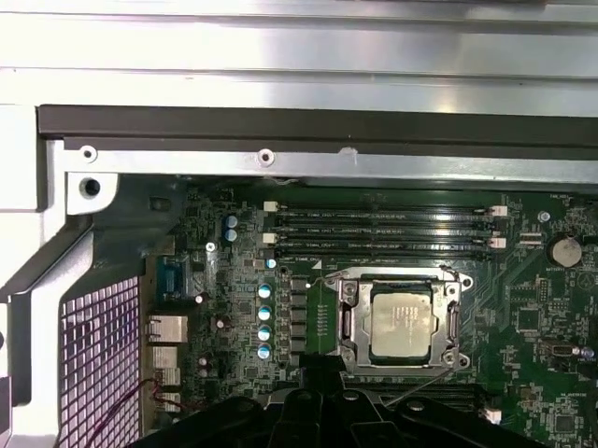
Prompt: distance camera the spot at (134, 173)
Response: around 105 millimeters

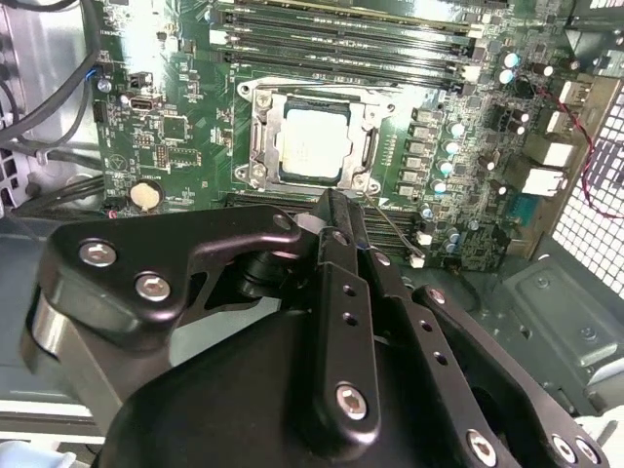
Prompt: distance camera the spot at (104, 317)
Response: around 66 millimeters

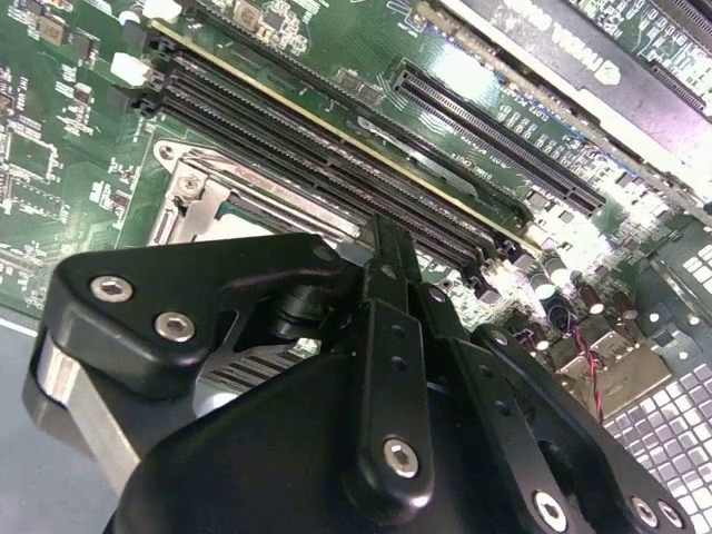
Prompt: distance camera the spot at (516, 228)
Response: around 168 millimeters

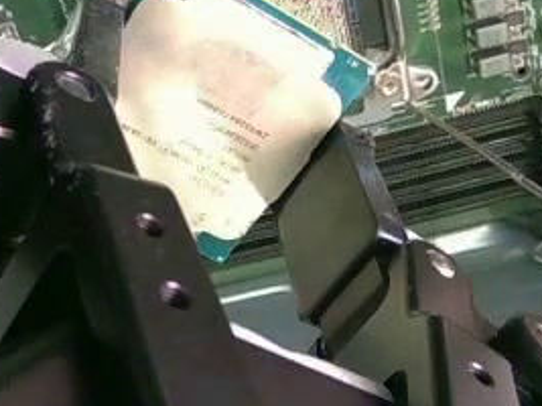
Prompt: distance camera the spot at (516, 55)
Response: around 274 millimeters

